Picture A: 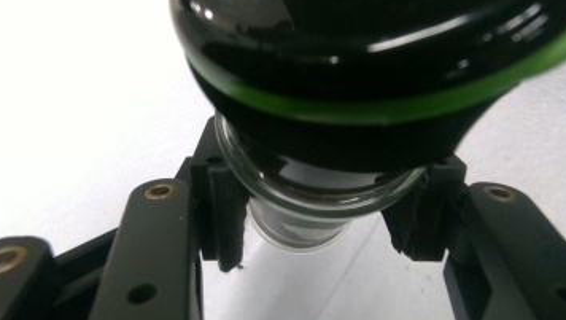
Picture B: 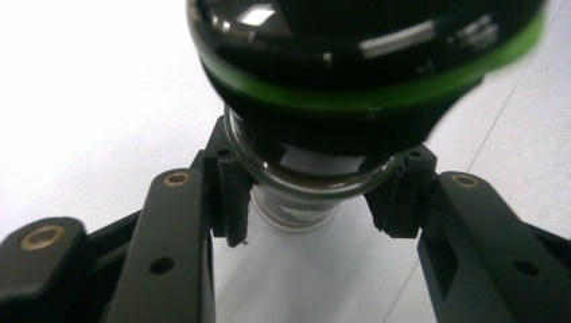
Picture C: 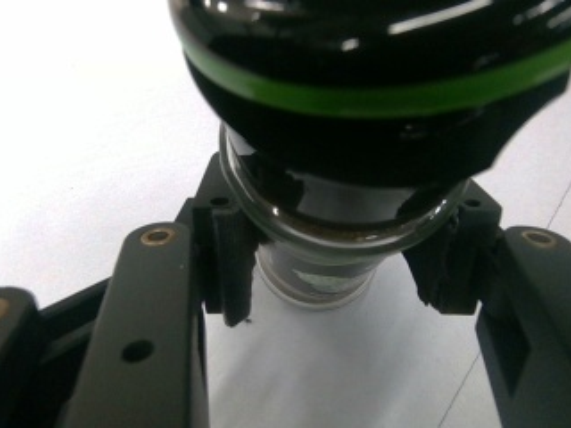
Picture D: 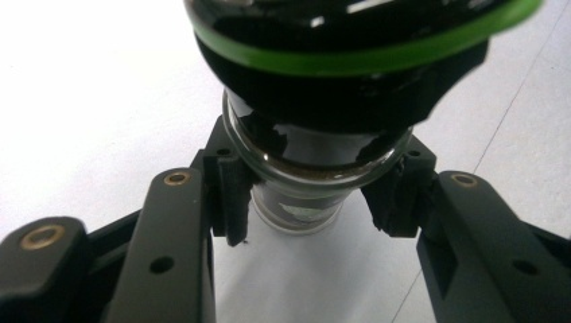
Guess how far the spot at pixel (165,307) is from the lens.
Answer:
Approximately 30 millimeters
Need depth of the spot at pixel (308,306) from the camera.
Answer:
Approximately 118 millimeters
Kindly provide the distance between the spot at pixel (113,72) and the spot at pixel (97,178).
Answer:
Approximately 60 millimeters
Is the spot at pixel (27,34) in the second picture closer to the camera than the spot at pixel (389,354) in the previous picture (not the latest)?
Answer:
No
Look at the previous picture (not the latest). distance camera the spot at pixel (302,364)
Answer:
Approximately 123 millimeters
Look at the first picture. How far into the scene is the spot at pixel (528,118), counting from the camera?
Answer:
Approximately 213 millimeters
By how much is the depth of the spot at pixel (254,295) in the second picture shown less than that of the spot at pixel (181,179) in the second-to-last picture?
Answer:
25 millimeters
